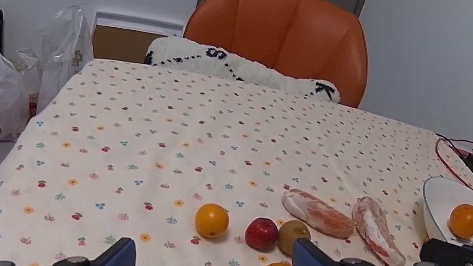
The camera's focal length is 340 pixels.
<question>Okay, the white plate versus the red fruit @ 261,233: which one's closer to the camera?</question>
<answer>red fruit</answer>
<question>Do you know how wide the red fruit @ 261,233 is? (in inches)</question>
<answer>1.0</answer>
